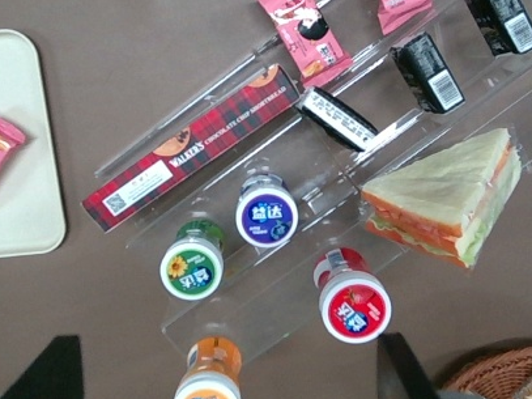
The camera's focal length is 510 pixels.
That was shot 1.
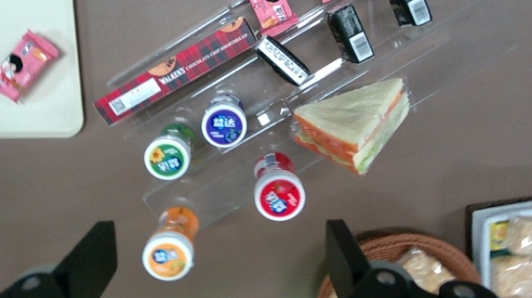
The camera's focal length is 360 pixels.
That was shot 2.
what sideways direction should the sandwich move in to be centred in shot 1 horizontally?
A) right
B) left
B)
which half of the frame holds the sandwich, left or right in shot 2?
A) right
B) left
A)
